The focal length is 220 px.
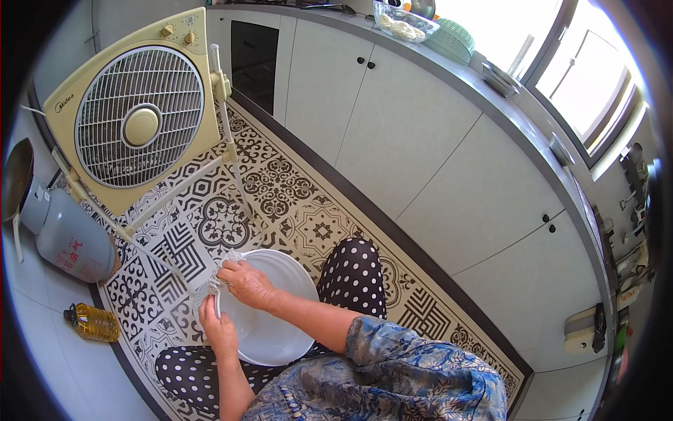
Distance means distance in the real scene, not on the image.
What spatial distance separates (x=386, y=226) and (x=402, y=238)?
10.1 cm

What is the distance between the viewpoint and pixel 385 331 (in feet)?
0.986

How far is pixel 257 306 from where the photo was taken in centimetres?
37.7

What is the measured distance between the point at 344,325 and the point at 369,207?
0.820 metres

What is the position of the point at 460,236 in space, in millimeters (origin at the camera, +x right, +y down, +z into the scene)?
(533, 87, 785)

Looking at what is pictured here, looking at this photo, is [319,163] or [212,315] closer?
[212,315]

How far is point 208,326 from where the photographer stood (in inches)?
12.83

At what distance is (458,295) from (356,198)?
75.4 centimetres

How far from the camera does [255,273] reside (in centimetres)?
41.3

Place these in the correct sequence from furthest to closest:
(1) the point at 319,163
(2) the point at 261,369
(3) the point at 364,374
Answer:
(1) the point at 319,163 → (2) the point at 261,369 → (3) the point at 364,374

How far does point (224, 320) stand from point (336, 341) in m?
0.220

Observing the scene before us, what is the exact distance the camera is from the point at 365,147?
3.051 ft

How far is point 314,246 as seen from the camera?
3.211 ft

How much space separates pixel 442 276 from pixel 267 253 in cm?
84.7

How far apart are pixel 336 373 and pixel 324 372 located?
0.069ft

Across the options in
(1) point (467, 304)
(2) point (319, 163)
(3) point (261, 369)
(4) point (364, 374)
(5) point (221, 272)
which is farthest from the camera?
(2) point (319, 163)

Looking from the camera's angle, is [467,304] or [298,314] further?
[467,304]

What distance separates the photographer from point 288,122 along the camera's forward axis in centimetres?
118.5

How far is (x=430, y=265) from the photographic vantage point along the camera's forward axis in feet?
3.171

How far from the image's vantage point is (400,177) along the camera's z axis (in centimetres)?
89.5

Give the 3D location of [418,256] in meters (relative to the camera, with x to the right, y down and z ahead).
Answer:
(0.428, 0.205, 0.998)

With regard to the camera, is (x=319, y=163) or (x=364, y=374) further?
(x=319, y=163)

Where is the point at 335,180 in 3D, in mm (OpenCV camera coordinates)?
(19, -191, 1179)
